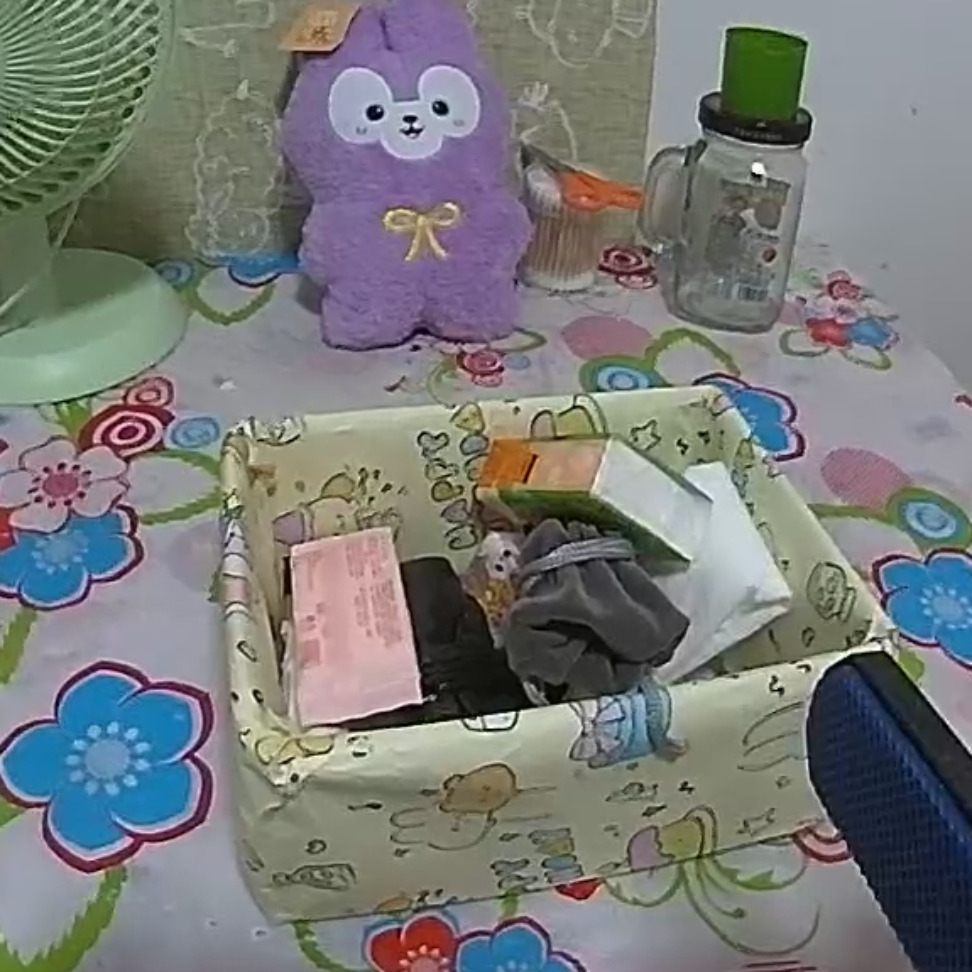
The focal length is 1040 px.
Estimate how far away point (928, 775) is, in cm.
8.2
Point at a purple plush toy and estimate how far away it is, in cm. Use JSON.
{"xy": [408, 196], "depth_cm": 60.1}
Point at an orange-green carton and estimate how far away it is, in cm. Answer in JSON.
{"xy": [545, 472], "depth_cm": 34.9}
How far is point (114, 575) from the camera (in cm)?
44.8
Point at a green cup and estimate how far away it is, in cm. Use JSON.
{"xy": [764, 73], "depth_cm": 57.4}
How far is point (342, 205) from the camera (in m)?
0.61
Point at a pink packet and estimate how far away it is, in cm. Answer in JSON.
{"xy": [354, 627], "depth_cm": 33.9}
